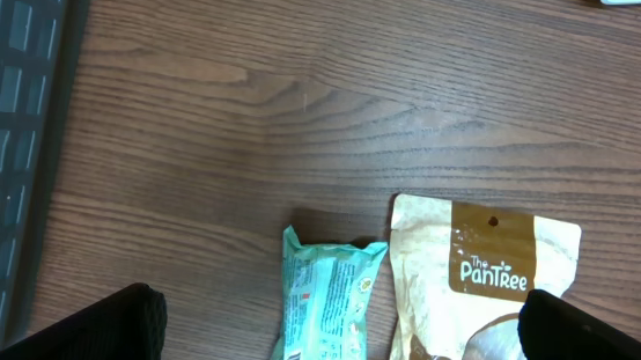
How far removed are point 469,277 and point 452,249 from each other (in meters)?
0.022

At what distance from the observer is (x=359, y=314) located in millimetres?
277

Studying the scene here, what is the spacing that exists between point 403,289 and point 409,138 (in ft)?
0.377

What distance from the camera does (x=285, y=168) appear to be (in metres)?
0.294

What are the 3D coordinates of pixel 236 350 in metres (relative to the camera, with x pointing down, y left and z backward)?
(0.137, 0.067, -0.308)

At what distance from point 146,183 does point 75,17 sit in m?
0.130

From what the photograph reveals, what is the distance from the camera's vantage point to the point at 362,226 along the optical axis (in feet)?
0.971

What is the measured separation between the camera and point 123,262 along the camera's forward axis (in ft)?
0.998

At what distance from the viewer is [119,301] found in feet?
0.276

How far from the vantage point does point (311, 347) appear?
28.4cm

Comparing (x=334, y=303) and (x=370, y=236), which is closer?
(x=334, y=303)

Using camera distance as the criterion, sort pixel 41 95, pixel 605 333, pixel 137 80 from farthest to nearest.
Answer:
pixel 137 80, pixel 41 95, pixel 605 333

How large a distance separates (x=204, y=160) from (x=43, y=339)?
0.236 metres

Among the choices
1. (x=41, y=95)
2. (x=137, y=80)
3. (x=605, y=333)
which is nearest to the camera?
(x=605, y=333)

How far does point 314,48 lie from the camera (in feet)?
0.937

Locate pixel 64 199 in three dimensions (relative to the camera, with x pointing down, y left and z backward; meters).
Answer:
(0.015, 0.199, -0.301)

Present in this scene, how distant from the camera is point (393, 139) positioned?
290 millimetres

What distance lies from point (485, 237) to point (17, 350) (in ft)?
0.894

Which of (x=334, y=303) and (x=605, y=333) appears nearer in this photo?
(x=605, y=333)

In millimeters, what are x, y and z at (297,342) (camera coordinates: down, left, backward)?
(121, 16, -283)

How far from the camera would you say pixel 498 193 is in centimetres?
29.1

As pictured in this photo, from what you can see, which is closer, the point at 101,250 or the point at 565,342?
the point at 565,342

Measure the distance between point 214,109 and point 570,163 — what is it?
283 millimetres
